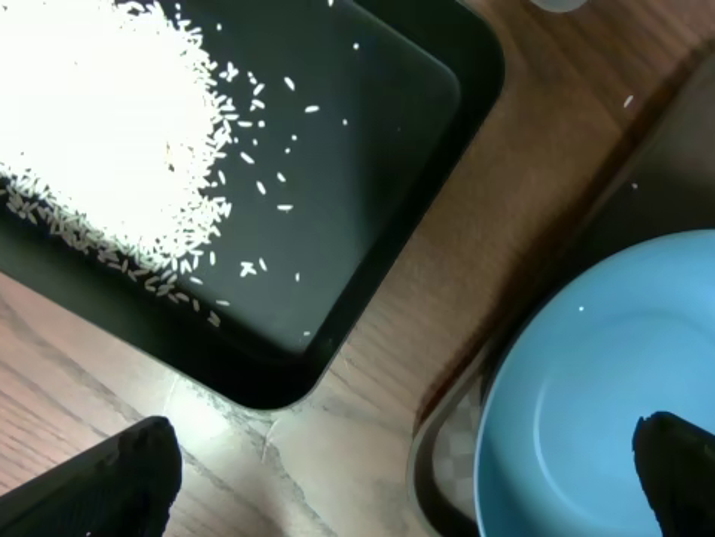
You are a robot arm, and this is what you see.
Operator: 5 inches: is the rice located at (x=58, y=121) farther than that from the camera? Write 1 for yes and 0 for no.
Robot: 1
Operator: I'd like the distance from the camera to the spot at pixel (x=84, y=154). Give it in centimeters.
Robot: 23.2 centimeters
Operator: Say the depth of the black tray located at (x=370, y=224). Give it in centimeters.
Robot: 23.3 centimeters
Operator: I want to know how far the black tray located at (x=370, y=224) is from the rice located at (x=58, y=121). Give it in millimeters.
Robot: 148 millimeters
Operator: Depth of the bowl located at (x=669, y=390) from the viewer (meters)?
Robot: 0.238 meters
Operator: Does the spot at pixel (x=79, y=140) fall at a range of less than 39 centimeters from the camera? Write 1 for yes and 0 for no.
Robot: 1
